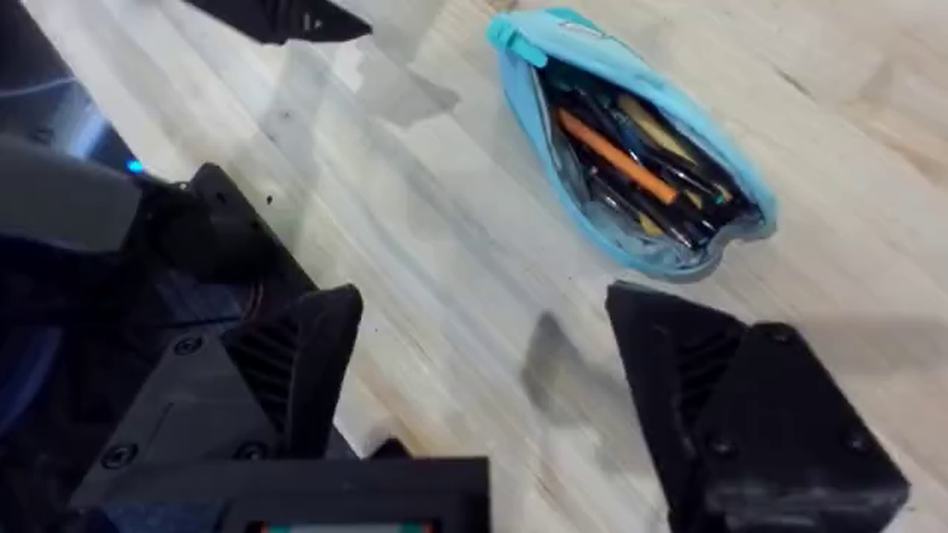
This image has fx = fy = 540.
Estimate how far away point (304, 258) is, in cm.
50.5
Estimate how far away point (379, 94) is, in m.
0.491
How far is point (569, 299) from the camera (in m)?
0.418
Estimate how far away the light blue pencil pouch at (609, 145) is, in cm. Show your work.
True span ≈ 9.0 cm
Edge pixels: (557, 193), (674, 87)
Apparent span = √((674 - 557)² + (193 - 87)²) = 158 px
Depth = focal length × true span / apparent span = 540 × 9.0 / 158 = 30.8 cm
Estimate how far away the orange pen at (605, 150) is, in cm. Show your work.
True span ≈ 10.1 cm
Edge pixels: (557, 115), (675, 200)
Apparent span = √((675 - 557)² + (200 - 115)²) = 145 px
Depth = focal length × true span / apparent span = 540 × 10.1 / 145 = 37.6 cm
